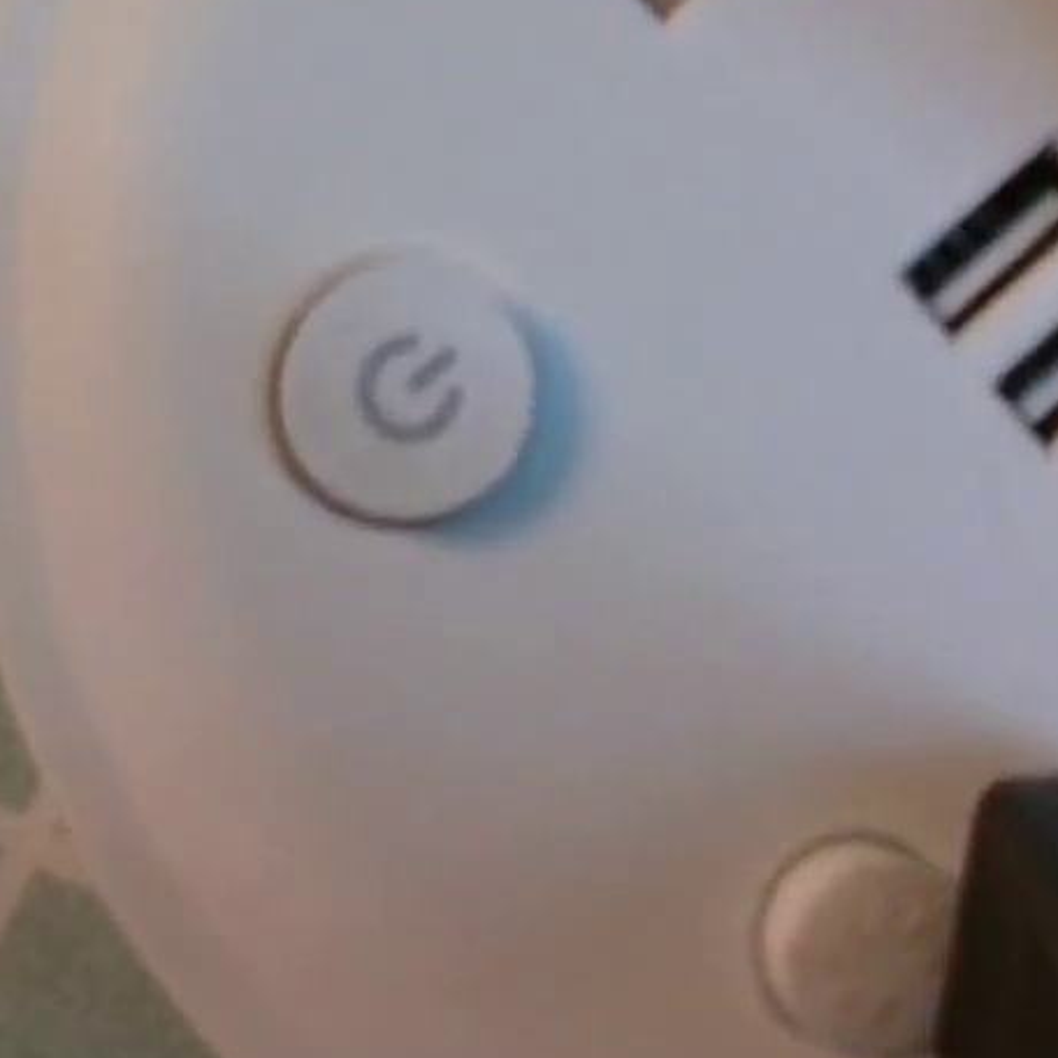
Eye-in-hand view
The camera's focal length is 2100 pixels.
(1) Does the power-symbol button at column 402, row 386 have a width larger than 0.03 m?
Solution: Nope.
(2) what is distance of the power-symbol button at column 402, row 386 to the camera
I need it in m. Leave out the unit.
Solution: 0.122
